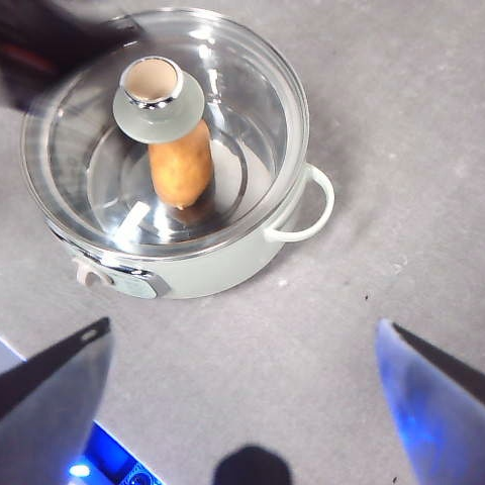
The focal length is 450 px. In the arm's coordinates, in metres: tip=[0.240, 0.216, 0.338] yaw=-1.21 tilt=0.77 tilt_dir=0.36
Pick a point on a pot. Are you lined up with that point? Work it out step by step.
Pot: pixel (208, 267)
Going straight down, the gripper lands at: (239, 401)
Gap right in the image: about -0.028 m
Gap up in the image: about 0.097 m
Image right, in the arm's axes = (cos(yaw), sin(yaw)) = (cos(-1.21), sin(-1.21)) = (0.353, -0.936)
Image up, in the arm's axes = (-sin(yaw), cos(yaw)) = (0.936, 0.353)
Move = gap right * image right + gap up * image up = -0.028 * (0.353, -0.936) + 0.097 * (0.936, 0.353) = (0.081, 0.060) m
Target = tip + move = (0.240, 0.216) + (0.081, 0.060) = (0.321, 0.276) m
Length of the move = sqrt(0.081^2 + 0.060^2) = 0.101 m
Lined up (within 0.02 m)? 0.101 >= 0.02, so no
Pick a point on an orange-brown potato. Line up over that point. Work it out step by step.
Orange-brown potato: pixel (182, 163)
Going straight down, the gripper lands at: (239, 401)
Gap right in the image: about -0.055 m
Gap up in the image: about 0.194 m
Image right, in the arm's axes = (cos(yaw), sin(yaw)) = (cos(-1.21), sin(-1.21)) = (0.353, -0.936)
Image up, in the arm's axes = (-sin(yaw), cos(yaw)) = (0.936, 0.353)
Move = gap right * image right + gap up * image up = -0.055 * (0.353, -0.936) + 0.194 * (0.936, 0.353) = (0.162, 0.120) m
Target = tip + move = (0.240, 0.216) + (0.162, 0.120) = (0.402, 0.336) m
Length of the move = sqrt(0.162^2 + 0.120^2) = 0.202 m
Lined up before moving (within 0.02 m)? 0.202 >= 0.02, so no
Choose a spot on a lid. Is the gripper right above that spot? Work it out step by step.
Lid: pixel (248, 91)
Going straight down, the gripper lands at: (239, 401)
Gap right in the image: about 0.002 m
Gap up in the image: about 0.270 m
Image right, in the arm's axes = (cos(yaw), sin(yaw)) = (cos(-1.21), sin(-1.21)) = (0.353, -0.936)
Image up, in the arm's axes = (-sin(yaw), cos(yaw)) = (0.936, 0.353)
Move = gap right * image right + gap up * image up = 0.002 * (0.353, -0.936) + 0.270 * (0.936, 0.353) = (0.253, 0.093) m
Target = tip + move = (0.240, 0.216) + (0.253, 0.093) = (0.493, 0.309) m
Length of the move = sqrt(0.253^2 + 0.093^2) = 0.270 m
Lined up (within 0.02 m)? 0.270 >= 0.02, so no
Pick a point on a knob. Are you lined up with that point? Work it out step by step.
Knob: pixel (152, 96)
Going straight down, the gripper lands at: (239, 401)
Gap right in the image: about -0.067 m
Gap up in the image: about 0.193 m
Image right, in the arm's axes = (cos(yaw), sin(yaw)) = (cos(-1.21), sin(-1.21)) = (0.353, -0.936)
Image up, in the arm's axes = (-sin(yaw), cos(yaw)) = (0.936, 0.353)
Move = gap right * image right + gap up * image up = -0.067 * (0.353, -0.936) + 0.193 * (0.936, 0.353) = (0.157, 0.131) m
Target = tip + move = (0.240, 0.216) + (0.157, 0.131) = (0.397, 0.347) m
Length of the move = sqrt(0.157^2 + 0.131^2) = 0.204 m
Lined up (within 0.02 m)? 0.204 >= 0.02, so no
